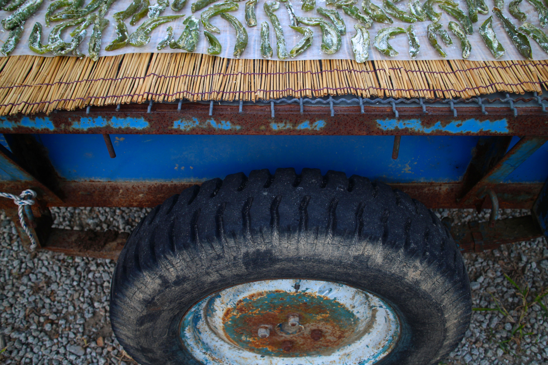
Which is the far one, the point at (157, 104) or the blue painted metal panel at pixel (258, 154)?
The blue painted metal panel at pixel (258, 154).
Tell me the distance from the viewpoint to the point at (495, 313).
960 millimeters.
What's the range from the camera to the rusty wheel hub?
788 millimeters.
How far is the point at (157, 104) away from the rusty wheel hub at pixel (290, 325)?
413 millimeters.
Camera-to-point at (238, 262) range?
643 millimeters.
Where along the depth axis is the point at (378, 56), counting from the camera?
635 millimeters.
